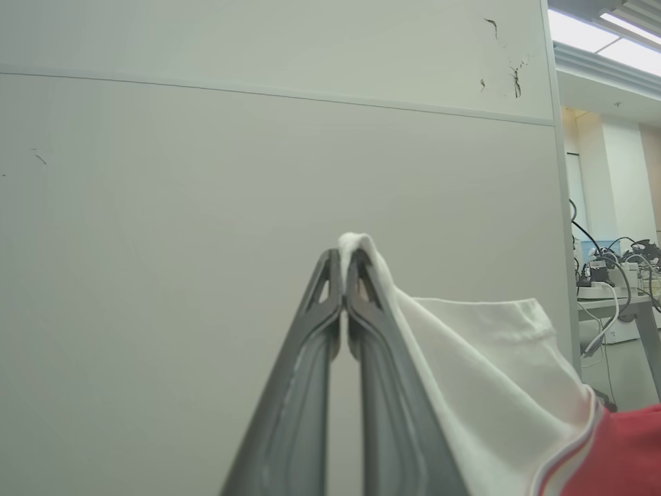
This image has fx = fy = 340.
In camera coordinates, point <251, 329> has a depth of 20.1 inches.
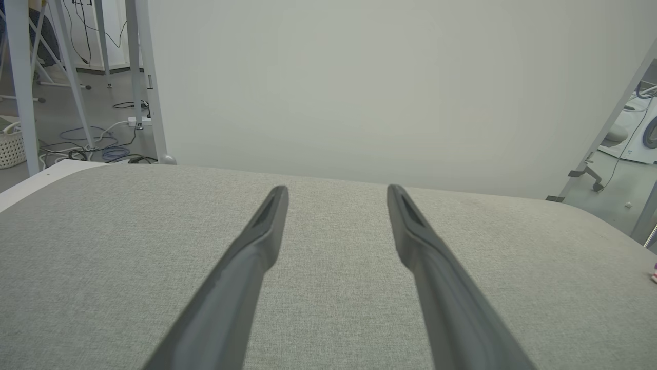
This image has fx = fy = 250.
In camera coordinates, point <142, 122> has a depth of 57.0 inches.
